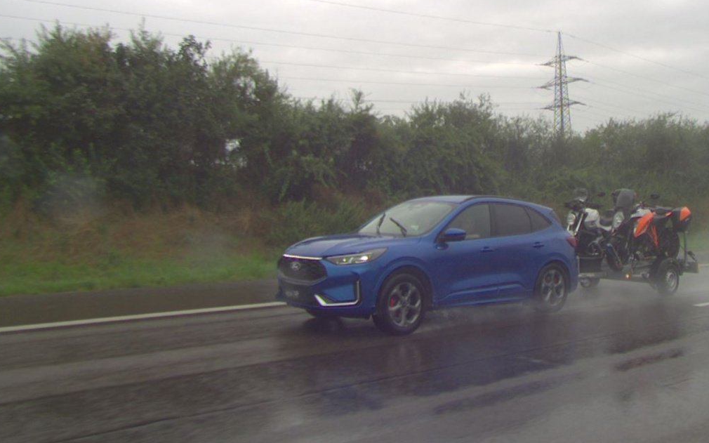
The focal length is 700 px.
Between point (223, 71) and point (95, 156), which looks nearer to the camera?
point (95, 156)

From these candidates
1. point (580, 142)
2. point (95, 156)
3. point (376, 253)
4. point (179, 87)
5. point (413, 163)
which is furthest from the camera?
point (580, 142)

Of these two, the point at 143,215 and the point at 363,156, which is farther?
the point at 363,156

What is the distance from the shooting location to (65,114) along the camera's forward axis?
17283 millimetres

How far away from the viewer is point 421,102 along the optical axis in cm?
2729

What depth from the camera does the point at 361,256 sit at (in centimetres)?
819

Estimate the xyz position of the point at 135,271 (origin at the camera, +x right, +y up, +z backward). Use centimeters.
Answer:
(-438, -96, -1457)

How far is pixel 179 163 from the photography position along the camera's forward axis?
1905 cm

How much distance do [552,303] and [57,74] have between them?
14.1 metres

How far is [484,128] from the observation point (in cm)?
2589

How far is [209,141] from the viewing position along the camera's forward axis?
19815 millimetres

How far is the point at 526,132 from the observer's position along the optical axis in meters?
30.3

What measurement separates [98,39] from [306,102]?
695cm

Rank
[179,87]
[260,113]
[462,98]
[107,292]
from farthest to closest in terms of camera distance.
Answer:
[462,98] → [260,113] → [179,87] → [107,292]

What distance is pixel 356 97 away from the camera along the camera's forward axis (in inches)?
920

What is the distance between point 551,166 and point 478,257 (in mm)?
21897

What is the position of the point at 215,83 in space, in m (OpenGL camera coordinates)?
(-4.05, 3.93, -21.01)

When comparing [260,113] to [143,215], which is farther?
[260,113]

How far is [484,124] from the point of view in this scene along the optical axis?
25542 mm

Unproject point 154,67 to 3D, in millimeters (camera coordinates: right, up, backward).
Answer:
(-5376, 4050, -19462)

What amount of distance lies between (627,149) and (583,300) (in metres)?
26.1

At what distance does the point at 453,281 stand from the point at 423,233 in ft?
2.22

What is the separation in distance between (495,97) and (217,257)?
1538 cm
